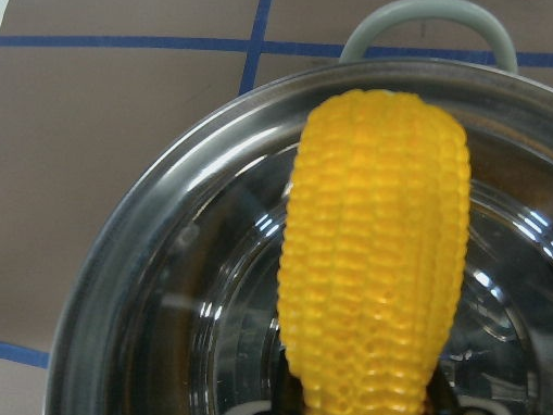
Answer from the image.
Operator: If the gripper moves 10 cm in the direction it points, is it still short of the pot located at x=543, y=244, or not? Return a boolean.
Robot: false
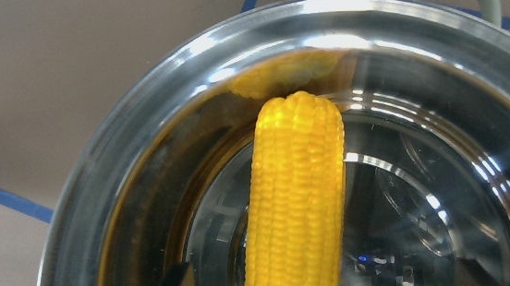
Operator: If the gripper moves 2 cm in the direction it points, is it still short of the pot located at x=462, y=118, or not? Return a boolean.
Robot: true
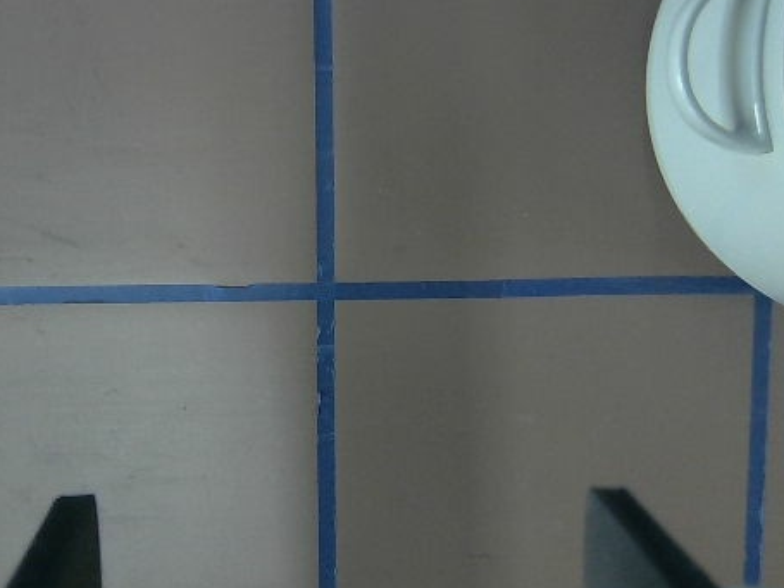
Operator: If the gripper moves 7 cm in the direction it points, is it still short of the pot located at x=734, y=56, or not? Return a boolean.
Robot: true
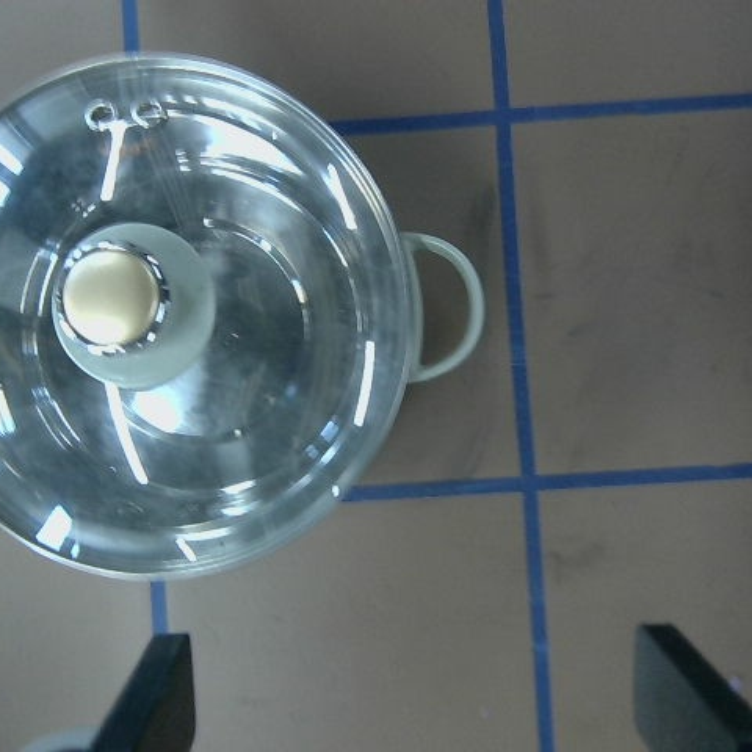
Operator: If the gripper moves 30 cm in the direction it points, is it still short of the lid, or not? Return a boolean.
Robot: false
